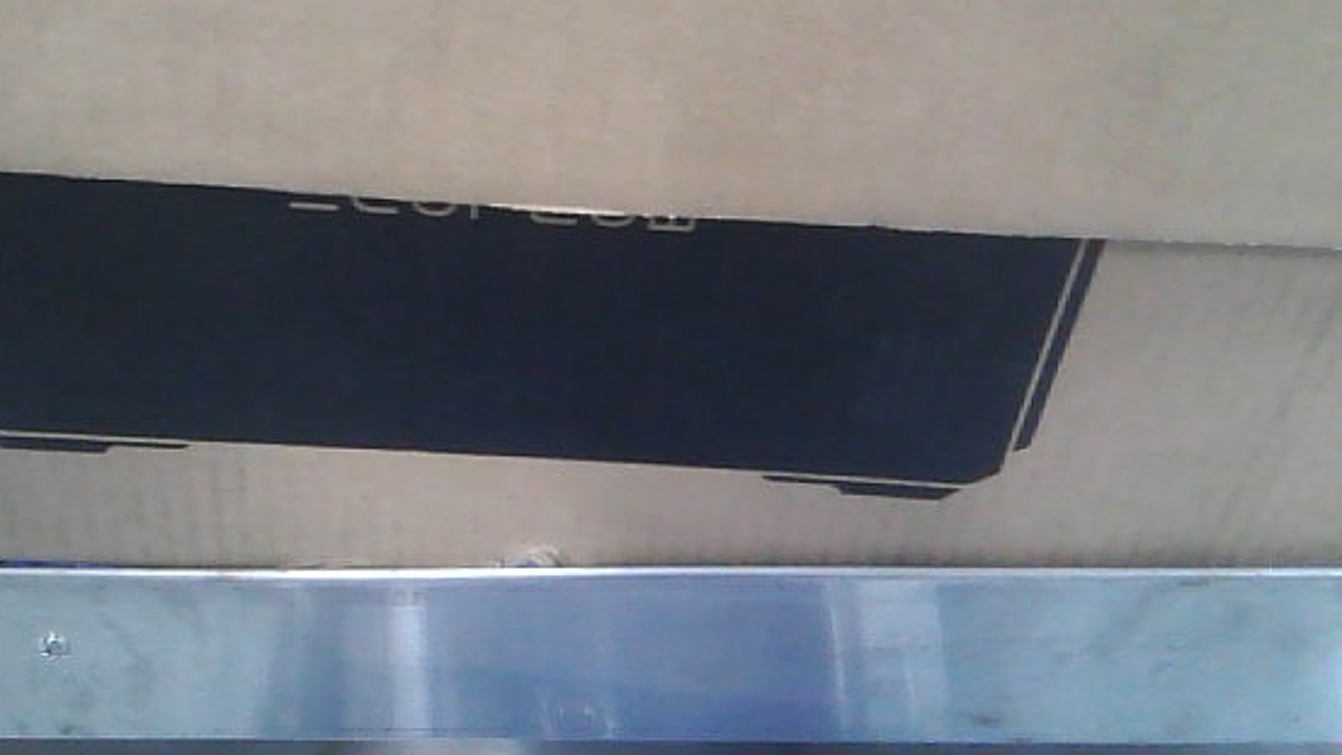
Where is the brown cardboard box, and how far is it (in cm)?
(168, 190), 24.2 cm
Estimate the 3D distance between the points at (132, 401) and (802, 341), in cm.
15.1
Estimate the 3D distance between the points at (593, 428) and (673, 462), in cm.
2.1
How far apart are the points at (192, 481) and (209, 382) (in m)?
0.031
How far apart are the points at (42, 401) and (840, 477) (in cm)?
18.5
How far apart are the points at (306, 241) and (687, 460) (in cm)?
10.2
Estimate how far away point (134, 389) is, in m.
0.269
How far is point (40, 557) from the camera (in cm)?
29.6
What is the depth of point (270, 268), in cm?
25.2
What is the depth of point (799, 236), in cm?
24.9
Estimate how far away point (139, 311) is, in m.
0.257
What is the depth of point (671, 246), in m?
0.250
